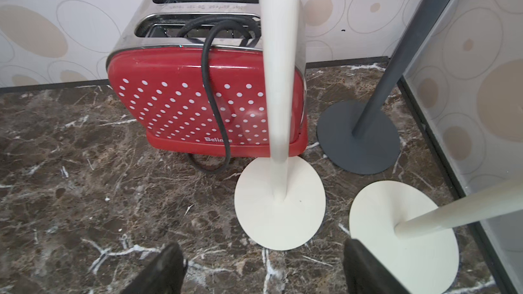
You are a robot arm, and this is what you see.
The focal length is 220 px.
From fingertips to the dark grey rack at (355,144), what's the distance (millimetres)? No need to be exact.
Answer: 316 millimeters
